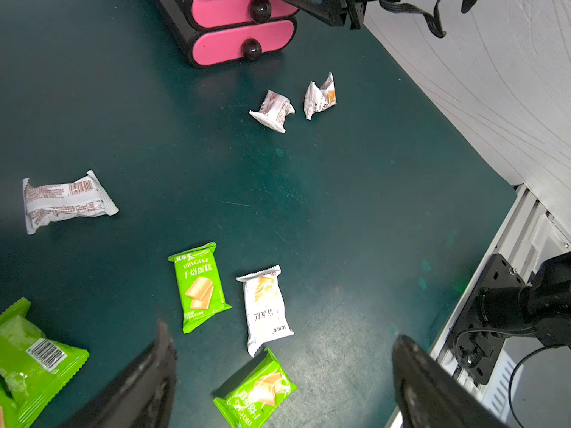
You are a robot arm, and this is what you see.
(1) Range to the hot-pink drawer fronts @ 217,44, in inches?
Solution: 13.9 in
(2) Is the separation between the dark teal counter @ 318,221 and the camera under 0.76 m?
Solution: yes
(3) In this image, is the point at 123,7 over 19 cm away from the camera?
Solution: yes
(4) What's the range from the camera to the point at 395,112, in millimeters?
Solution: 486 mm
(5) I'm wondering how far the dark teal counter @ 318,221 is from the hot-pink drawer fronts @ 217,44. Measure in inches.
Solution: 10.9 in
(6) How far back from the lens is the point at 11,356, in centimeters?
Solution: 20.7 cm
